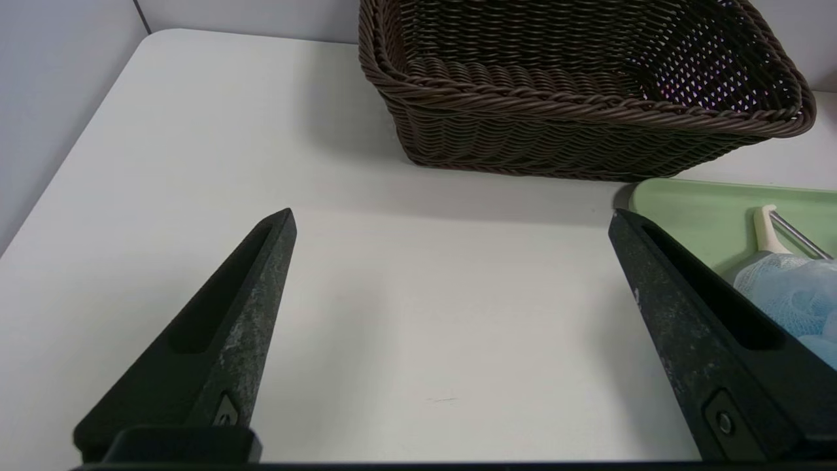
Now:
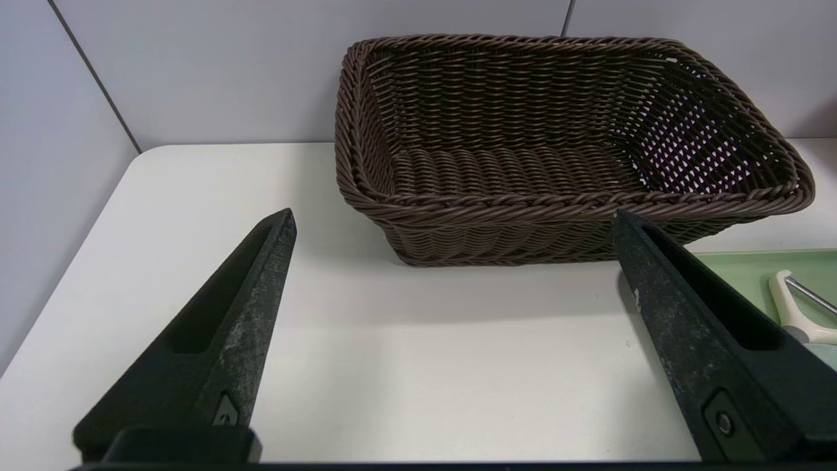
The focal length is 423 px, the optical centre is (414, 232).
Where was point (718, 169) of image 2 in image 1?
[727, 98]
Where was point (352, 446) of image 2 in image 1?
[352, 312]
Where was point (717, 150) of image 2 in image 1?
[728, 80]
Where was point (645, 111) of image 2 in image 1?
[664, 40]
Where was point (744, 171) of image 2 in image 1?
[751, 101]
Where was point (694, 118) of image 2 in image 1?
[712, 47]
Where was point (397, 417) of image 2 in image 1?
[395, 292]
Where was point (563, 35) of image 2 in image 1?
out of view
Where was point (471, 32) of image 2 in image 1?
out of view
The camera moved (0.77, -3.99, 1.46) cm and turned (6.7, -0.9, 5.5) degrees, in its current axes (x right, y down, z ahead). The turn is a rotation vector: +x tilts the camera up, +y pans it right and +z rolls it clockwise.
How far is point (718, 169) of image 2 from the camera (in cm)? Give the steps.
Match in image 1: (727, 98)
Lens distortion: small
Corrected for the turn = (727, 98) rotated by (-6.7, 0.9, -5.5) degrees = (715, 121)
Disparity in y = 121 − 169 = -48 px
Pixels from centre = 121 − 232 = -111 px
Depth = (focal length × move down − pixels from centre × move ahead) / disparity = (423 × (-3.99) − (-111) × 1.46) / (-48) = (-1687.77 − (-162.06)) / (-48) = -1525.71 / (-48) = 31.8 cm
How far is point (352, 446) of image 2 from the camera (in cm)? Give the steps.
Match in image 1: (352, 312)
Lens distortion: small
Corrected for the turn = (352, 312) rotated by (-6.7, 0.9, -5.5) degrees = (368, 370)
Disparity in y = 370 − 446 = -76 px
Pixels from centre = 370 − 232 = 138 px
Depth = (focal length × move down − pixels from centre × move ahead) / disparity = (423 × (-3.99) − 138 × 1.46) / (-76) = (-1687.77 − 201.48) / (-76) = -1889.25 / (-76) = 24.9 cm
